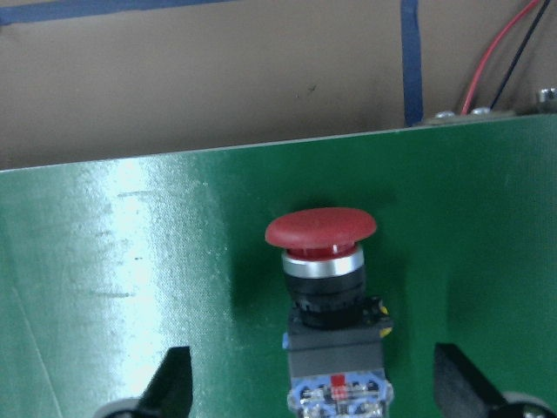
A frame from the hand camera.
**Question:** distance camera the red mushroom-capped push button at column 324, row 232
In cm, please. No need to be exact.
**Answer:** Depth: 15 cm.

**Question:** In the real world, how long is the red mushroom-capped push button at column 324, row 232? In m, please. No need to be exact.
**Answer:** Around 0.04 m long.

